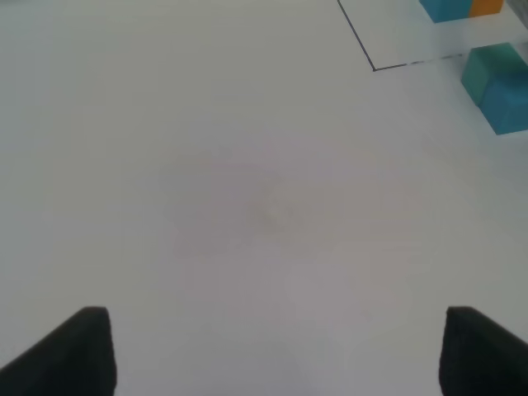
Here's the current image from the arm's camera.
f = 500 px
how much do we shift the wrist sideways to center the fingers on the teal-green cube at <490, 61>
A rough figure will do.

0.21 metres to the right

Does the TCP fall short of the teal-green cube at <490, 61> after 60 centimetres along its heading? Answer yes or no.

No

